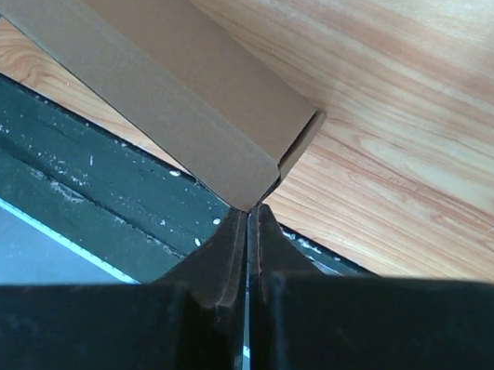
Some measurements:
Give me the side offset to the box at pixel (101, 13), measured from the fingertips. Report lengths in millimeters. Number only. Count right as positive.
-50
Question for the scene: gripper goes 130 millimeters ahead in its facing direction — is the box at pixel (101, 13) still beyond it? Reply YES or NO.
NO.
